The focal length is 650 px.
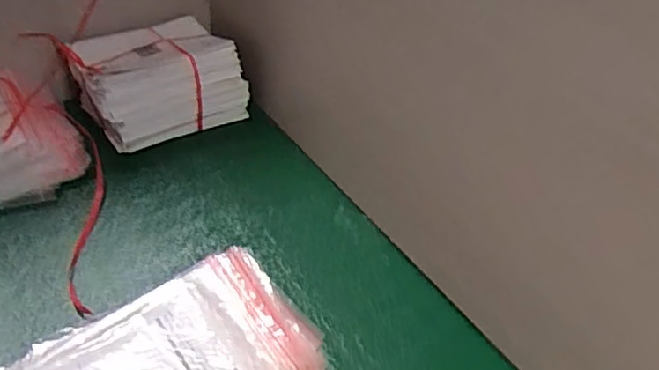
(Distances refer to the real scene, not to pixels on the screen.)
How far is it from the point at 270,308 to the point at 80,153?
39.0cm

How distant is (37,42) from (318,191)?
0.458 m

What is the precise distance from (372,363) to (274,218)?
0.252 metres

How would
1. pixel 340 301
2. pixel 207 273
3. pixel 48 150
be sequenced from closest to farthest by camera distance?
pixel 207 273, pixel 340 301, pixel 48 150

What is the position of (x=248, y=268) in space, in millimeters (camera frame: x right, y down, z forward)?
(-90, 92, 716)

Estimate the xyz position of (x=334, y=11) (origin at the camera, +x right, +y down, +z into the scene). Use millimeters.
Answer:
(6, -206, 767)

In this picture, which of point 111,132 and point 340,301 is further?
point 111,132

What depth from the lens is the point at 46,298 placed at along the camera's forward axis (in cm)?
74.8

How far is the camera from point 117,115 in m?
0.874

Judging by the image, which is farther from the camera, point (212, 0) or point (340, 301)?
point (212, 0)

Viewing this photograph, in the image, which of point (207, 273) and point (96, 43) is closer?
point (207, 273)

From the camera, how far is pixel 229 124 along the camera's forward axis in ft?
3.371

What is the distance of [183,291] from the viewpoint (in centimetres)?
69.8

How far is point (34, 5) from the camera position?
3.360 feet

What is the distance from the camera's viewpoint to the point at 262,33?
903mm

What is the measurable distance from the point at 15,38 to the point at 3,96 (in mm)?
101

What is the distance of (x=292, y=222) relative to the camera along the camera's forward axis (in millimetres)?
895

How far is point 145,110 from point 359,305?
1.358 feet

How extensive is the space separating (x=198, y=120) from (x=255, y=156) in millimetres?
102

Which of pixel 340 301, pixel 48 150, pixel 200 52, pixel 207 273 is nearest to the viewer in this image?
pixel 207 273

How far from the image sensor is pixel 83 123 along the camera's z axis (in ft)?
2.998

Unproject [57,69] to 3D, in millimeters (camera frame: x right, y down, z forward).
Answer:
(-394, -168, 940)

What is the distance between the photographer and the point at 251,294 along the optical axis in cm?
68.1
